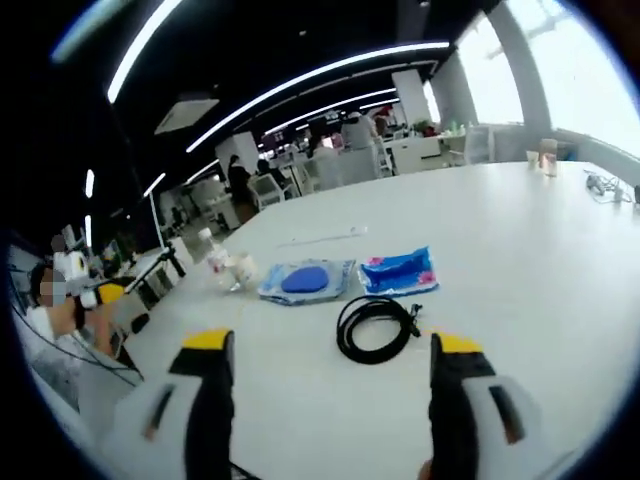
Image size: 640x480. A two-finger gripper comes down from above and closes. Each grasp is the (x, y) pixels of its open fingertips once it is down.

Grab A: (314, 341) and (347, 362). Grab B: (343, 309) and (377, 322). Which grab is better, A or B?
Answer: B

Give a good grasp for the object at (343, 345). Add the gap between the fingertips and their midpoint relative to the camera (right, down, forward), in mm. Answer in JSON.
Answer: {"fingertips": [[355, 303], [384, 321]], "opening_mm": 66, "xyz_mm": [62, 108, 310]}

